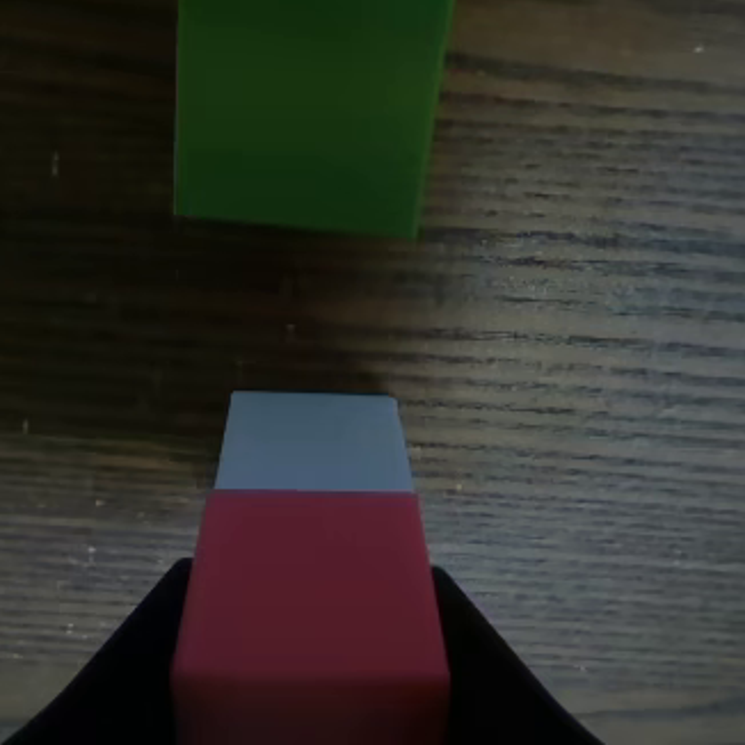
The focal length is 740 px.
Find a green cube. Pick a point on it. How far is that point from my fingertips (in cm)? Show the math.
Where the fingertips would meet: at (302, 608), depth ~ 9.7 cm
Green cube: at (311, 37), depth ~ 7.1 cm
Forward = object depth - fingertip depth = 7.1 - 9.7 = -2.6 cm
Right of the fingertips ~ 0.1 cm
Down from the fingertips ~ -6.4 cm
Distance = sqrt(forward**2 + right**2 + down**2) = sqrt((-2.6)**2 + 0.1**2 + (-6.4)**2) = 6.9 cm
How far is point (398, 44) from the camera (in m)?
0.071
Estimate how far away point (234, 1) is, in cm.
6.9
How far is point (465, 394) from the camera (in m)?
0.117
